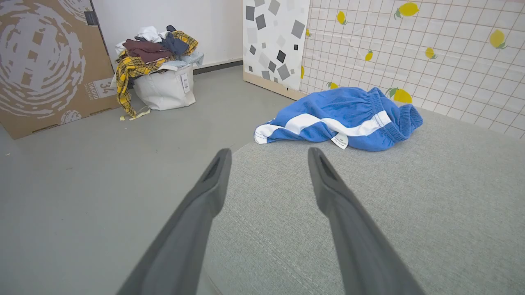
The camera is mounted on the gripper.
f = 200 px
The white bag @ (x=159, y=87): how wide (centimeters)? Just about 21.5 cm.
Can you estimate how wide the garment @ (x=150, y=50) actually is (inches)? Around 4.0 in across.
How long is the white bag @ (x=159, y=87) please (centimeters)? close to 31.7 cm
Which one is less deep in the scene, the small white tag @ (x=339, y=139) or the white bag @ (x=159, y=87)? That's the small white tag.
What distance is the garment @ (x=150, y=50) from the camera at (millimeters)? Approximately 991 mm.
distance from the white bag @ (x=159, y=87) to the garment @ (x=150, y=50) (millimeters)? That's roughly 196 mm.
